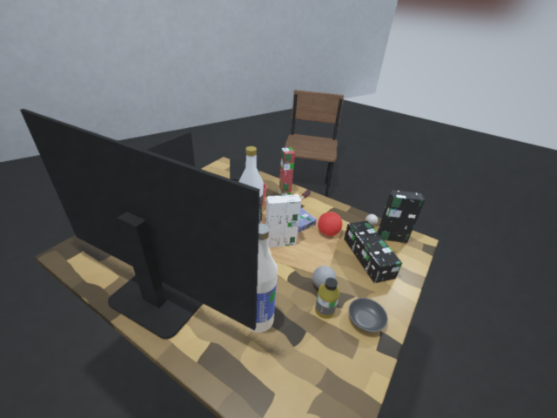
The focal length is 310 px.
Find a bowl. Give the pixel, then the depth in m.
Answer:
(367, 314), 0.807 m

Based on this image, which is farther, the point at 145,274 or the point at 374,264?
the point at 374,264

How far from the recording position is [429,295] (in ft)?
6.51

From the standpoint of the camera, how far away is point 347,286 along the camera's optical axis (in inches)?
34.89

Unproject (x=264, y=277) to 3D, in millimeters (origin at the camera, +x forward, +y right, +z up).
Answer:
(641, -30, -143)

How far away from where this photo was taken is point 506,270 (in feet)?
7.26

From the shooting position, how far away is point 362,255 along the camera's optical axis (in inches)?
37.10

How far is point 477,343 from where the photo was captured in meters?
1.73

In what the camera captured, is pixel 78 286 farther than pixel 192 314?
Yes

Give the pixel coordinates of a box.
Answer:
[400,216]

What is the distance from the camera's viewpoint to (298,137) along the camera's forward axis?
2768 millimetres

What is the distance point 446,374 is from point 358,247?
3.733 ft

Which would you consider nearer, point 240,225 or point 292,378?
point 240,225

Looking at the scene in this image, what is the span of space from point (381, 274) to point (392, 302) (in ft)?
0.26

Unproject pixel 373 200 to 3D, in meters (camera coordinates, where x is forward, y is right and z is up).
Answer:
(2.839, 0.882, 0.077)

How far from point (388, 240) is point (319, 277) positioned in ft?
1.16

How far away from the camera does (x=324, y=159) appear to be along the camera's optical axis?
8.100 ft

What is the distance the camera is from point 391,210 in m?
0.98

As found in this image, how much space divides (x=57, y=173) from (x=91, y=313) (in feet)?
4.39
